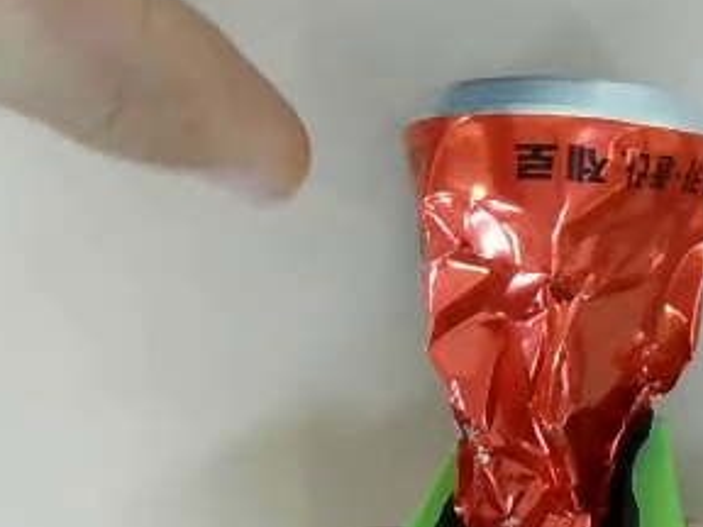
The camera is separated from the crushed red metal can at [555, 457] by 12.1 centimeters.
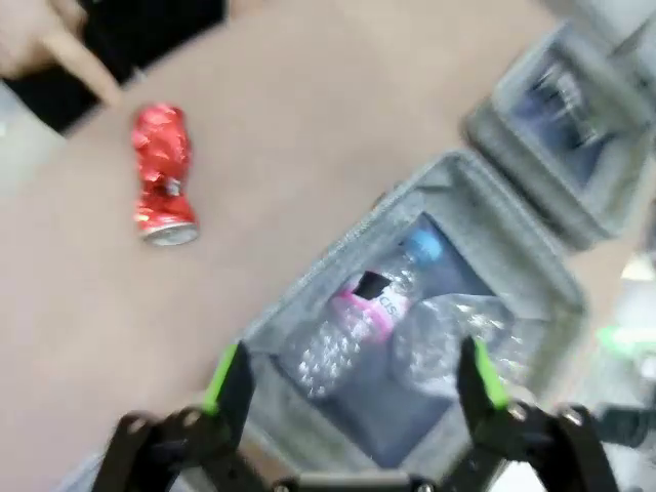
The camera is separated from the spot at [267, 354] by 30.0 centimeters.
